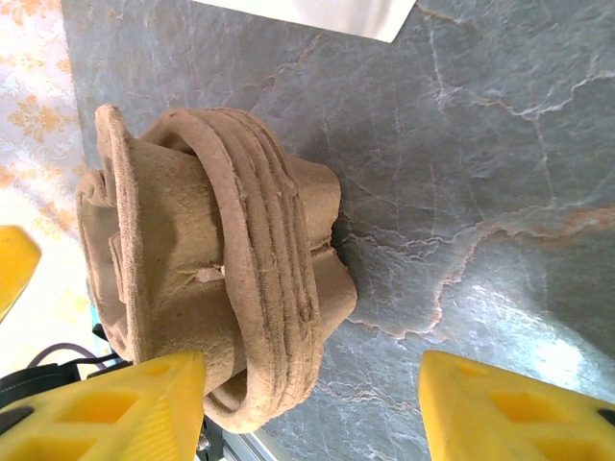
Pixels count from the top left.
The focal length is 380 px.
<question>Is distance camera to the surface at (244, 153) smaller than 1.7 inches?
Options: No | Yes</question>
<answer>No</answer>
<question>The surface at (308, 169): less than 9 inches from camera?
Options: No | Yes</question>
<answer>Yes</answer>
<question>Depth estimate for the surface at (170, 415), please.
Options: 5.0 inches | 9.0 inches | 2.8 inches | 16.1 inches</question>
<answer>2.8 inches</answer>
<question>Along the camera's depth axis, how much farther is the surface at (324, 47) than the surface at (585, 224)?
Options: 3.9 inches | 2.0 inches</question>
<answer>2.0 inches</answer>
<question>Which is nearer to us in this shot, the surface at (580, 63) or the surface at (313, 21)?
Options: the surface at (580, 63) | the surface at (313, 21)</question>
<answer>the surface at (580, 63)</answer>
<question>Measure how far the surface at (244, 153) and the surface at (324, 47) are from each other.
Options: 5.1 inches | 2.8 inches</question>
<answer>2.8 inches</answer>
<question>Could you tell me how far apart the surface at (585, 224) and the surface at (580, 63) really are?
Options: 0.3 inches | 0.7 inches | 3.1 inches | 1.5 inches</question>
<answer>1.5 inches</answer>
